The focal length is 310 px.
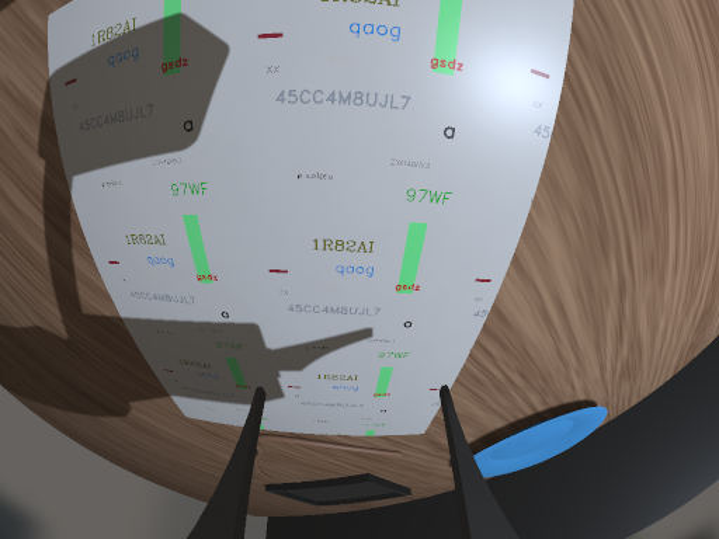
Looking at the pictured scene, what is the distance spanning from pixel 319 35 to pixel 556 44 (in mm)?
82

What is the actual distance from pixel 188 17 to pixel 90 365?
0.27 meters

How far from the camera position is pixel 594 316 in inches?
6.05

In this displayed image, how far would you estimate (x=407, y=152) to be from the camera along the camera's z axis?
98 millimetres

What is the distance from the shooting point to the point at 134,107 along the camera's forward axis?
81 mm

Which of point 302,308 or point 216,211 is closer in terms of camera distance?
point 216,211

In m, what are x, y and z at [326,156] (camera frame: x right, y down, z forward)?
(-0.011, -0.039, 0.099)

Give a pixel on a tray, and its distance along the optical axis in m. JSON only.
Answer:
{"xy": [340, 493], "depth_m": 0.363}

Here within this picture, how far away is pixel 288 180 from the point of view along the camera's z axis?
0.10 m

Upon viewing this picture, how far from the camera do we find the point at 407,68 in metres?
0.08

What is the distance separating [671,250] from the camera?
0.407 ft

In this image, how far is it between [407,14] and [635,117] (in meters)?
0.11

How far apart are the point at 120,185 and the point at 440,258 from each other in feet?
0.47

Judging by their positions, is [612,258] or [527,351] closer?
[612,258]

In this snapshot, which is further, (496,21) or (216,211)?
(216,211)

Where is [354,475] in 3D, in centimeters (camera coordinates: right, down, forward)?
(-0.6, 24.5, 30.7)

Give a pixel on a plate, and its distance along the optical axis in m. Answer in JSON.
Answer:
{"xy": [525, 444], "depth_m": 0.275}

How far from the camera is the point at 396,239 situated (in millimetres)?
119

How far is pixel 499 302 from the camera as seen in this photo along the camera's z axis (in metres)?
0.14
